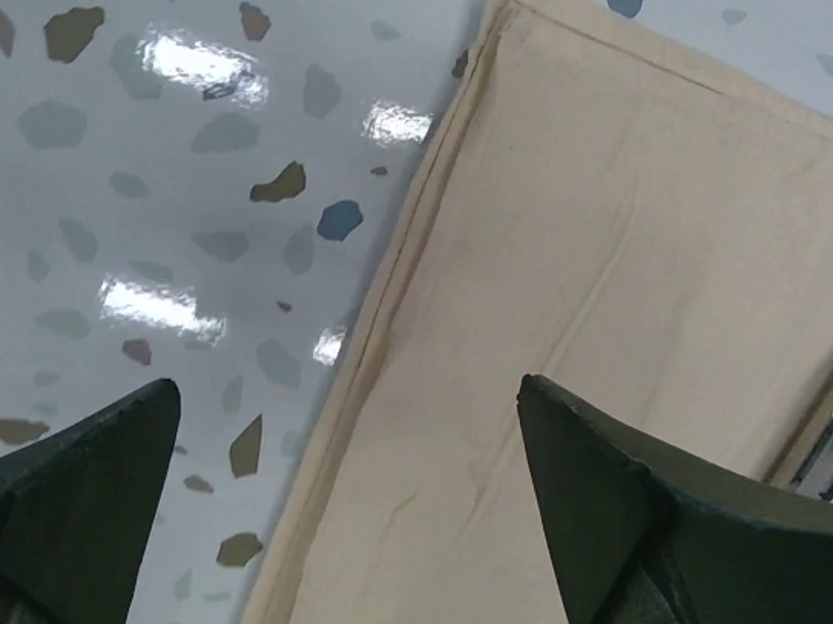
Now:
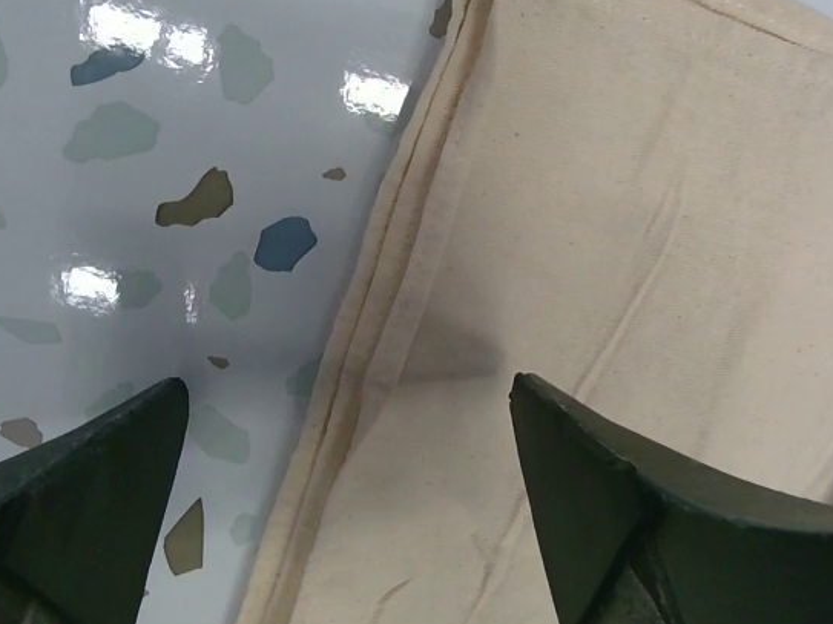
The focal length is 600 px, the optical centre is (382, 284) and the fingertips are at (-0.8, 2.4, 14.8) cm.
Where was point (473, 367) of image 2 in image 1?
[473, 323]
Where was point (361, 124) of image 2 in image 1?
[400, 136]
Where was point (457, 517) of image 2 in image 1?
[457, 445]
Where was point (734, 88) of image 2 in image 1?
[673, 122]
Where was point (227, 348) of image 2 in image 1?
[292, 296]
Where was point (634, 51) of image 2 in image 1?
[599, 93]
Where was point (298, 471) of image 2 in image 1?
[336, 397]
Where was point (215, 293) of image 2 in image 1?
[287, 254]
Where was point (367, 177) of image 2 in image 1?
[402, 174]
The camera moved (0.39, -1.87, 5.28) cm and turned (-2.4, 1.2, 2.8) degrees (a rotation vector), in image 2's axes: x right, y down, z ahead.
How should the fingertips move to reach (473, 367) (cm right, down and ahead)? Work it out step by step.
In image 1: (473, 323)
Lens distortion: small
Without the rotation = (473, 323) rotated by (2.4, -1.2, -2.8) degrees = (461, 294)
Parallax in y = 294 - 367 = -73 px
Pixels from centre = 294 - 284 = 10 px
Depth = (focal length * move down - pixels from centre * move ahead) / parallax = (600 * (-1.87) - 10 * 5.28) / (-73) = (-1122 - 52.8) / (-73) = -1174.8 / (-73) = 16.1 cm
Right of the camera = (x - centre x) * depth / focal length = (473 - 382) * 16.1 / 600 = 2.4 cm
Down from the camera = (y - centre y) * depth / focal length = (367 - 284) * 16.1 / 600 = 2.2 cm
From the fingertips = (right, down, depth) - fingertips = (2.4, 2.2, 16.1) - (-0.8, 2.4, 14.8) = (3.2, -0.2, 1.3) cm
Between the fingers? maybe
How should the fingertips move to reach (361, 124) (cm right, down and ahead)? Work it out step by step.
In image 1: (400, 136)
Lens distortion: small
Without the rotation = (400, 136) rotated by (2.4, -1.2, -2.8) degrees = (380, 109)
Parallax in x = 380 - 361 = 19 px
Pixels from centre = 380 - 382 = -2 px
Depth = (focal length * move right - pixels from centre * move ahead) / parallax = (600 * 0.39 - (-2) * 5.28) / 19 = (234 - (-10.56)) / 19 = 244.56 / 19 = 12.9 cm
Right of the camera = (x - centre x) * depth / focal length = (361 - 382) * 12.9 / 600 = -0.5 cm
Down from the camera = (y - centre y) * depth / focal length = (124 - 284) * 12.9 / 600 = -3.4 cm
From the fingertips = (right, down, depth) - fingertips = (-0.5, -3.4, 12.9) - (-0.8, 2.4, 14.8) = (0.3, -5.8, -1.9) cm
Between the fingers? no
